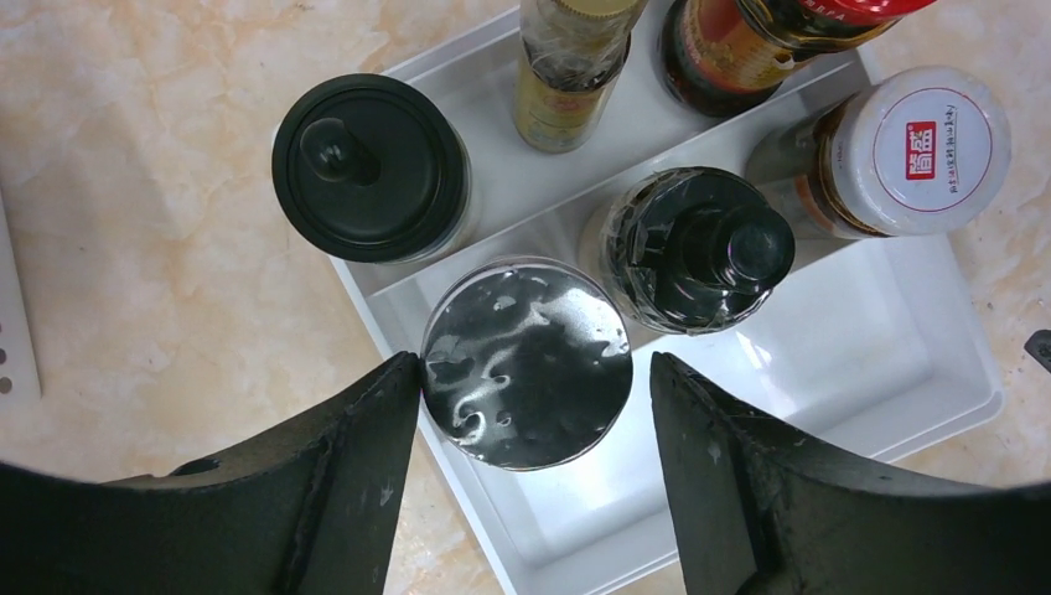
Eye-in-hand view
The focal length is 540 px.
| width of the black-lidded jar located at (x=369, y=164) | 0.06 m |
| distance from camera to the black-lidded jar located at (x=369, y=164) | 0.16 m |
